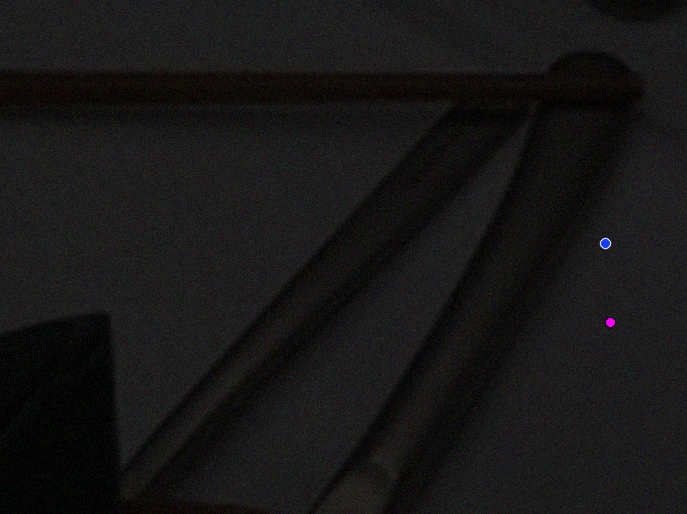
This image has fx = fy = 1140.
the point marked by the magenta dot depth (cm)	17.9
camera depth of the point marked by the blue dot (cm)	19.3
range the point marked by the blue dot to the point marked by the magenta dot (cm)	1.8
